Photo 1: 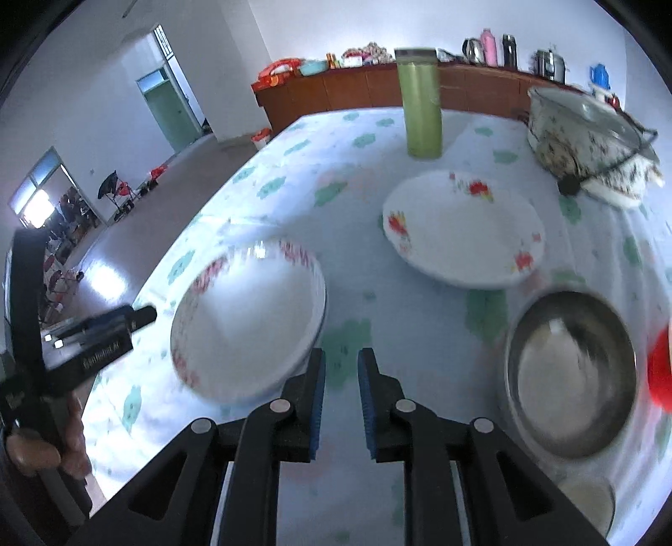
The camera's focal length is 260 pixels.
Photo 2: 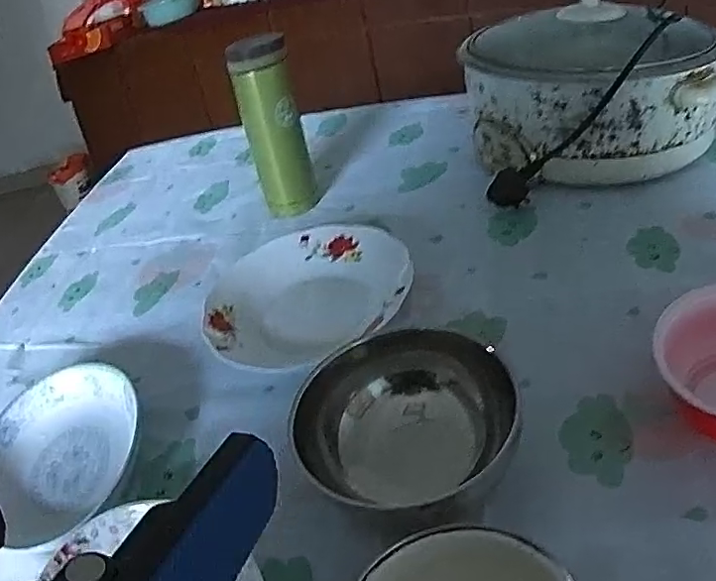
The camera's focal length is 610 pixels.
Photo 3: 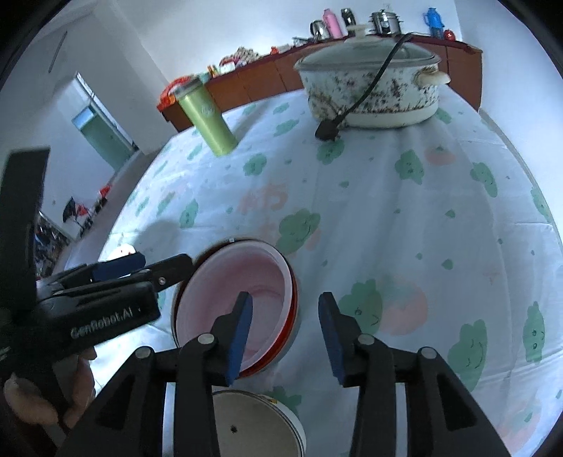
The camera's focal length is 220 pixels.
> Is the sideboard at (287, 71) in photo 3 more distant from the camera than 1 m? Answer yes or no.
Yes
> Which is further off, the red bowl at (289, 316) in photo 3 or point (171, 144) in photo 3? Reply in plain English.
Comparing the red bowl at (289, 316) in photo 3 with point (171, 144) in photo 3, the object at greater depth is point (171, 144) in photo 3.
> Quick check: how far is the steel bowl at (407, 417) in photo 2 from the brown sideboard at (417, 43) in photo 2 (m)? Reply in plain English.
The real-world distance between the steel bowl at (407, 417) in photo 2 and the brown sideboard at (417, 43) in photo 2 is approximately 2.162 m.
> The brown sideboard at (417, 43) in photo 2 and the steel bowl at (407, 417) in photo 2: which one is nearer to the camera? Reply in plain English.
Weighing the brown sideboard at (417, 43) in photo 2 against the steel bowl at (407, 417) in photo 2 for camera distance, the nearer is the steel bowl.
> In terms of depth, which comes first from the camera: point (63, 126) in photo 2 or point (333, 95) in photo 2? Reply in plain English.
Weighing point (63, 126) in photo 2 against point (333, 95) in photo 2 for camera distance, the nearer is point (333, 95) in photo 2.
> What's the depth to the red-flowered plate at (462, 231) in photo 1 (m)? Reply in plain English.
The camera sees the red-flowered plate at (462, 231) in photo 1 at a depth of 0.262 m.
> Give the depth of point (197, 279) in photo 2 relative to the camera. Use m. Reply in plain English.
From the look of it, point (197, 279) in photo 2 is 0.601 m from the camera.
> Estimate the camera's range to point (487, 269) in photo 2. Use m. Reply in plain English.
The depth at point (487, 269) in photo 2 is 0.500 m.
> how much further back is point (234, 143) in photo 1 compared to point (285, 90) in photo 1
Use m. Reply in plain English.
With point (285, 90) in photo 1 set to zero depth, point (234, 143) in photo 1 sits at 1.305 m.
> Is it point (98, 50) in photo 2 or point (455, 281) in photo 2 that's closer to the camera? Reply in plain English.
Between point (98, 50) in photo 2 and point (455, 281) in photo 2, the one that comes first in depth is point (455, 281) in photo 2.
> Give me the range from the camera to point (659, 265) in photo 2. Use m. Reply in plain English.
Point (659, 265) in photo 2 is at a depth of 0.446 m.
